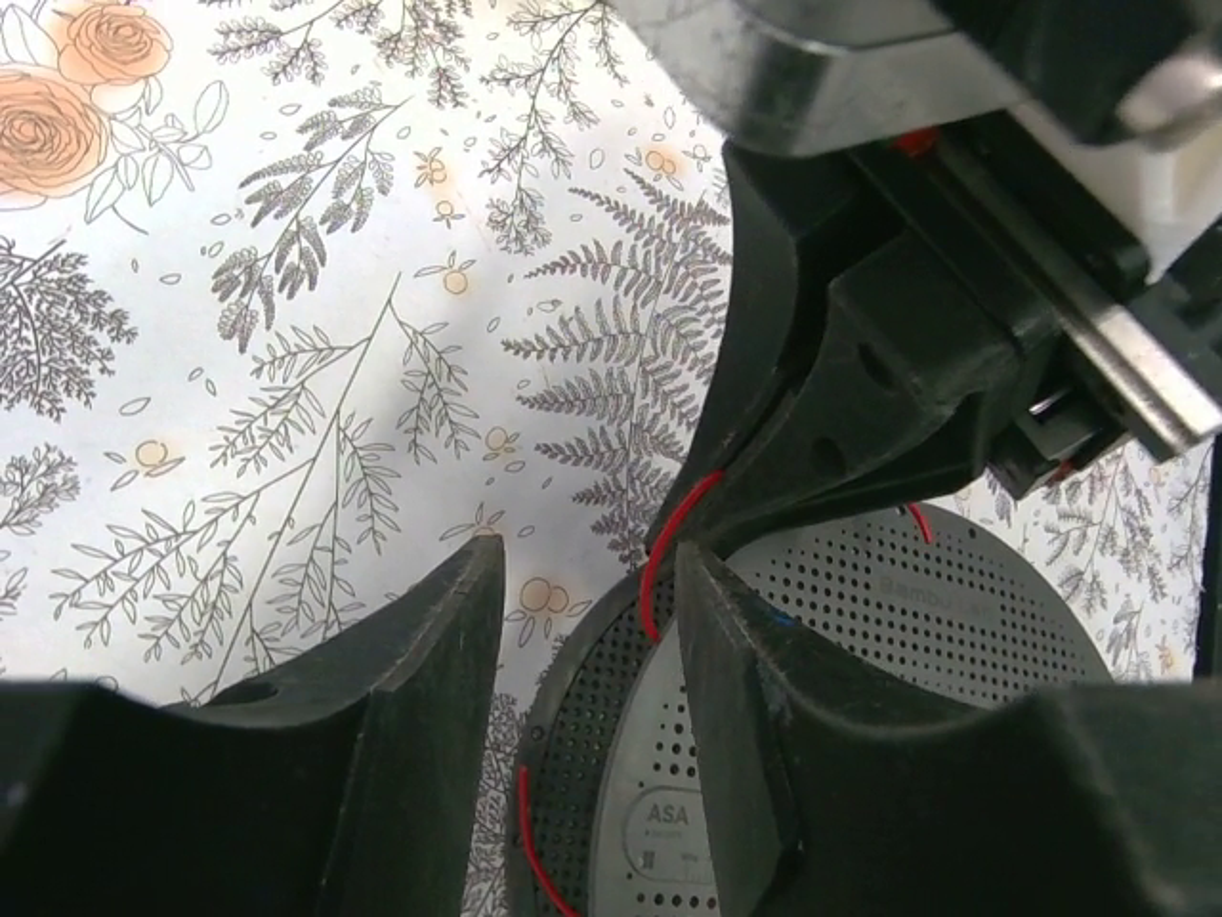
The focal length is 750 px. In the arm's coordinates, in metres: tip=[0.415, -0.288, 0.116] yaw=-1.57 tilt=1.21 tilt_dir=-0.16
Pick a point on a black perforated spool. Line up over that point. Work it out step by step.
Black perforated spool: pixel (951, 612)
Going straight down, the gripper lands at: (469, 605)
Error right in the picture ~ 0.129 m
Error up in the picture ~ -0.002 m
Picture right, in the arm's axes = (cos(yaw), sin(yaw)) = (cos(-1.57), sin(-1.57)) = (0.001, -1.000)
Picture up, in the arm's axes = (-sin(yaw), cos(yaw)) = (1.000, 0.001)
Move = error right * picture right + error up * picture up = 0.129 * (0.001, -1.000) + (-0.002) * (1.000, 0.001) = (-0.002, -0.129) m
Target = tip + move = (0.415, -0.288) + (-0.002, -0.129) = (0.413, -0.417) m
Distance to move = sqrt((-0.002)**2 + (-0.129)**2) = 0.129 m
Lined up already (within 0.02 m)? 0.129 >= 0.02, so no
